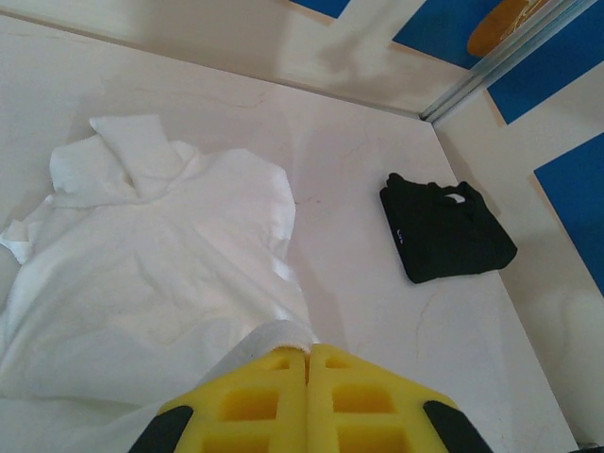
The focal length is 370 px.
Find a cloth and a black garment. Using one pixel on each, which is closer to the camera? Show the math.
Cloth: pixel (152, 255), depth ≈ 36.3 cm
Black garment: pixel (445, 238), depth ≈ 60.2 cm
Comparison: 36.3 < 60.2
Closer to the camera: cloth
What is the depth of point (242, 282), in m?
0.397
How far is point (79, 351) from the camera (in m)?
0.315
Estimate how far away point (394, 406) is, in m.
0.064
